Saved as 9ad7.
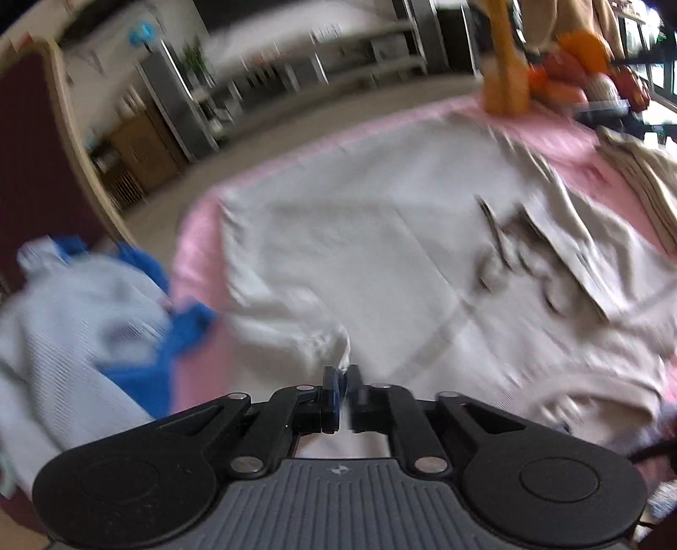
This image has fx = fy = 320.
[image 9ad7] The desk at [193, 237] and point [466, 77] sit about 231 cm from each other.
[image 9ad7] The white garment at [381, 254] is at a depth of 29 cm.
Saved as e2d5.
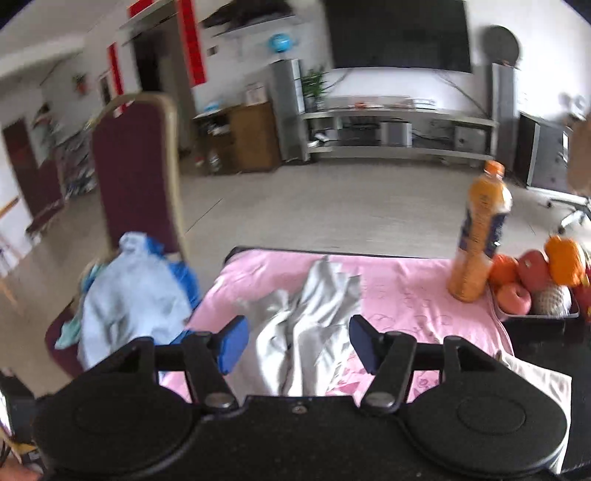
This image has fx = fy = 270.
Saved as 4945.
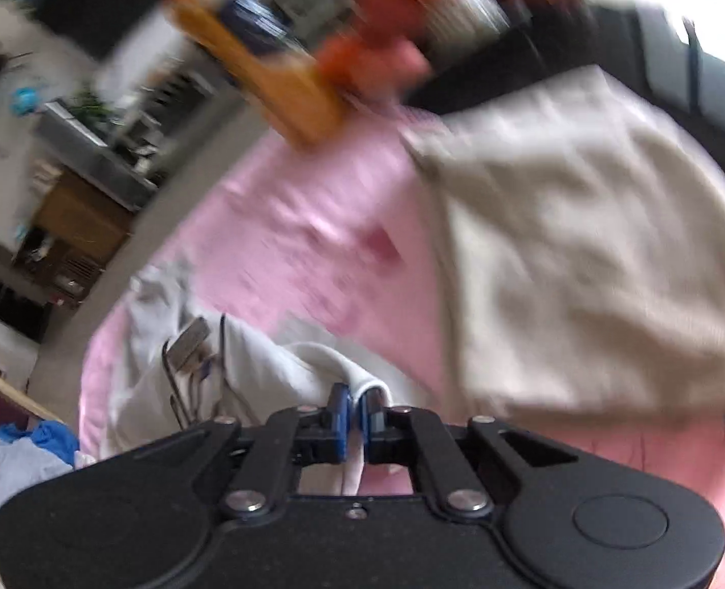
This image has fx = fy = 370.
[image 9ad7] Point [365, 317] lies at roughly 25 cm from the camera.
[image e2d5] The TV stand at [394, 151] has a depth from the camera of 216 cm.
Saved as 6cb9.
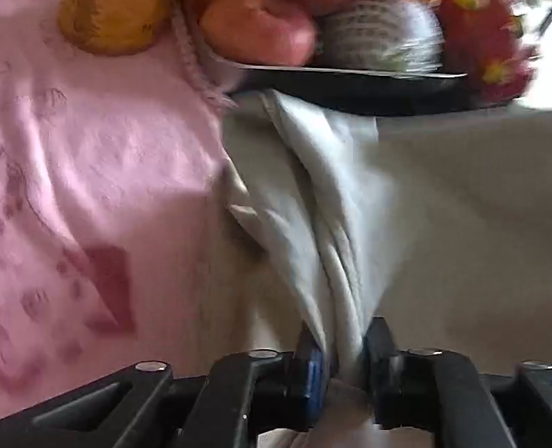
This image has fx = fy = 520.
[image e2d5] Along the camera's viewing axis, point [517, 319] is 42 cm out.
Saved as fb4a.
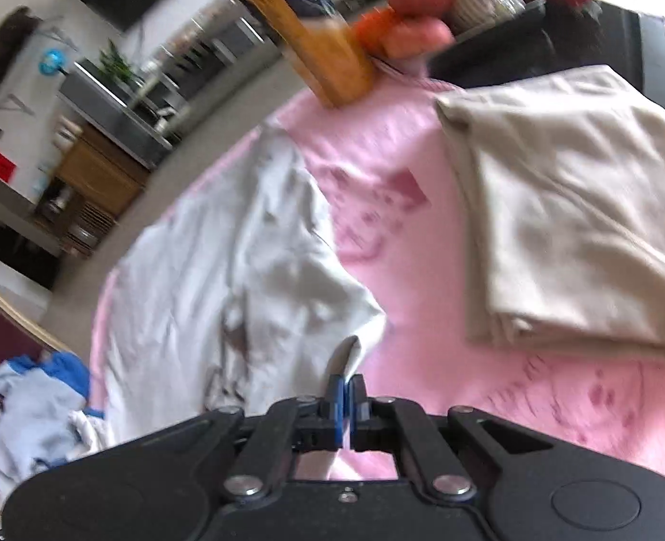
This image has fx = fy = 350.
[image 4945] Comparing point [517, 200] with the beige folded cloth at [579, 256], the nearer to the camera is the beige folded cloth at [579, 256].
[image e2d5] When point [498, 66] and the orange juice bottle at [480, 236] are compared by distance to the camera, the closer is the orange juice bottle at [480, 236].
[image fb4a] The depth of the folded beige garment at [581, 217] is 18 cm.
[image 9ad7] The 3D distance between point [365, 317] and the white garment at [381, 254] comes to 7 cm.
